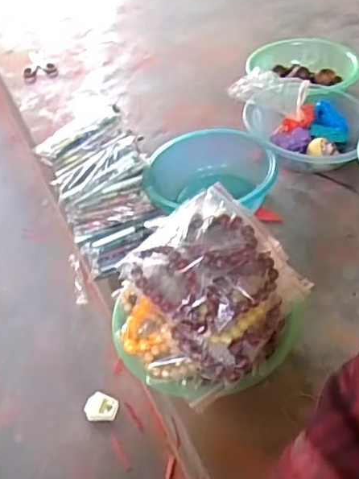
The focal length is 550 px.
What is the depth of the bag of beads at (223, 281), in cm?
67.2
